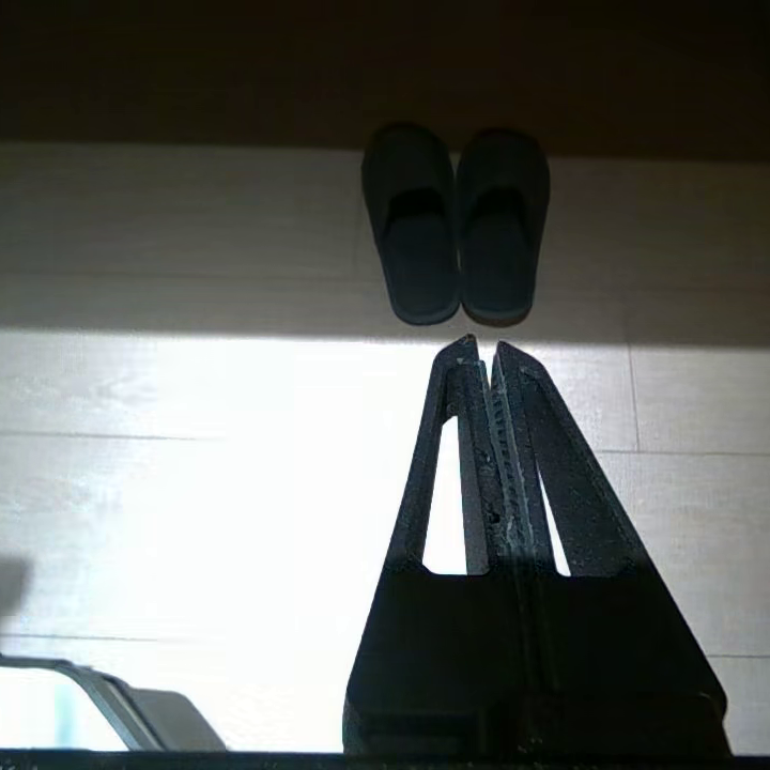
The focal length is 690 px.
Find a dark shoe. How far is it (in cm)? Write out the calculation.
Pixel: (404, 172)
Edge pixels: (372, 226), (450, 222)
Apparent span = sqrt((450 - 372)^2 + (226 - 222)^2) = 78 px
Actual span ≈ 9.0 cm
Depth = focal length * actual span / apparent span = 690 * 9.0 / 78 = 79.6 cm
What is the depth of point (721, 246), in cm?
81.5
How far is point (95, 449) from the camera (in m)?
0.706
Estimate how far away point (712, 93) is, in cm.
90.7
